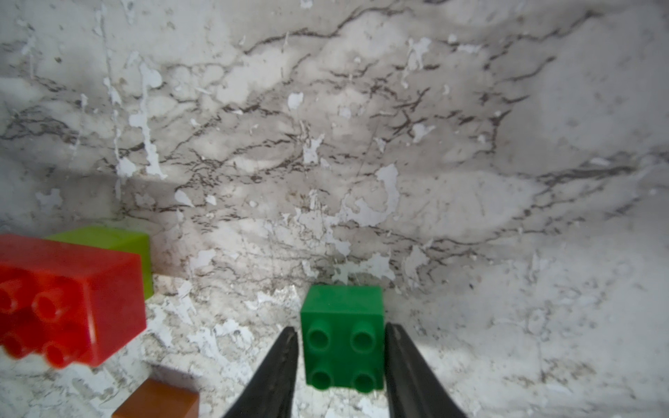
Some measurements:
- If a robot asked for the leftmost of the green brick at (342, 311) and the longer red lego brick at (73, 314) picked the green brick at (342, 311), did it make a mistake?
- yes
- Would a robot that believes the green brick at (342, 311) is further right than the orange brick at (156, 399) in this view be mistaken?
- no
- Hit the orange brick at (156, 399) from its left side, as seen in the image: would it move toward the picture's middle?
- yes
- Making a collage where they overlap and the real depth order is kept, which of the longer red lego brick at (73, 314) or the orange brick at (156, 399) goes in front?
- the longer red lego brick
